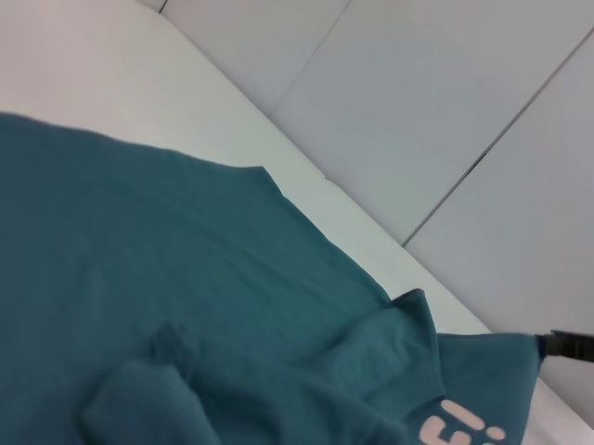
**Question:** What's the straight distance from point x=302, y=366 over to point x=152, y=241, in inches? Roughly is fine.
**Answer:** Best guess: 6 inches.

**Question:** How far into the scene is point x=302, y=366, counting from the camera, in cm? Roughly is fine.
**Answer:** Point x=302, y=366 sits about 43 centimeters away.

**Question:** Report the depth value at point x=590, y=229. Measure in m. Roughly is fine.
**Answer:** About 0.86 meters.

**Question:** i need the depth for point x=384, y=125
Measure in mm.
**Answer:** Roughly 1033 millimeters from the viewpoint.

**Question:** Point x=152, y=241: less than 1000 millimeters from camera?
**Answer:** Yes.

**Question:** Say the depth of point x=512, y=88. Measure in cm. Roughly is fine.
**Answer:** Estimated at 92 centimeters.

